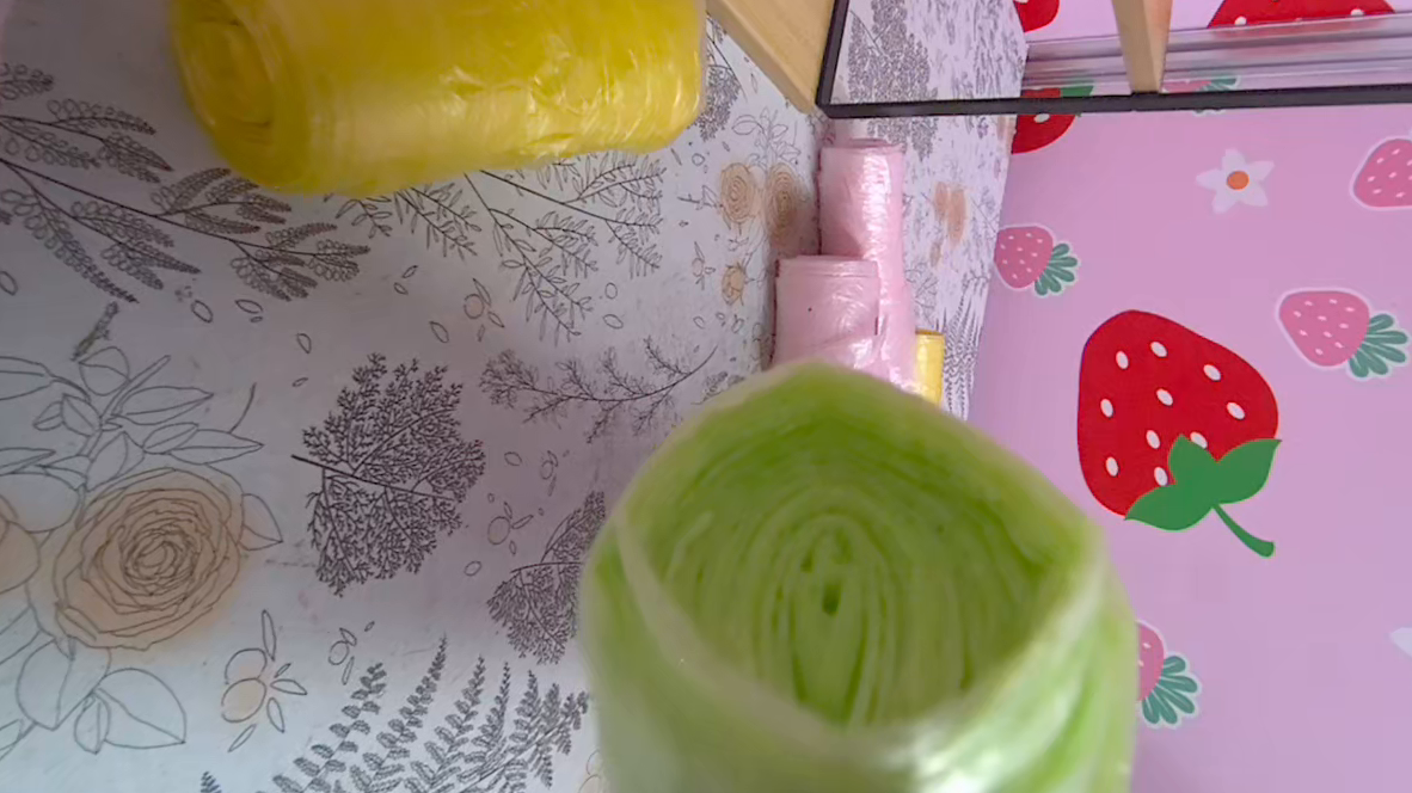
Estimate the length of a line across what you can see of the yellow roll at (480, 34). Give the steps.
Physical span: about 14.3 cm
Edges: (184, 81), (700, 0)
Span in pixels = sqrt((700 - 184)^2 + (81 - 0)^2) = 522 px
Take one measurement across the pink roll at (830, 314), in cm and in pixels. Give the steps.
Physical span: about 5.0 cm
Edges: (776, 312), (879, 316)
Span in pixels = sqrt((879 - 776)^2 + (316 - 312)^2) = 103 px
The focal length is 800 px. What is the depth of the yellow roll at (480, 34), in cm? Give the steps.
Depth = focal length * physical span / span in pixels = 800 * 14.3 / 522 = 21.9 cm
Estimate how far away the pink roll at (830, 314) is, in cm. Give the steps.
Depth = focal length * physical span / span in pixels = 800 * 5.0 / 103 = 38.8 cm
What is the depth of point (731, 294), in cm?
37.7
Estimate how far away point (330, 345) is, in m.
0.215
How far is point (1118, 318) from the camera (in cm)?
72.6
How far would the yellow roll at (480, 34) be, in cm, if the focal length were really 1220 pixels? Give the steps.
Depth = focal length * physical span / span in pixels = 1220 * 14.3 / 522 = 33.4 cm
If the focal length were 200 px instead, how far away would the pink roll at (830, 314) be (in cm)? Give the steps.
Depth = focal length * physical span / span in pixels = 200 * 5.0 / 103 = 9.7 cm
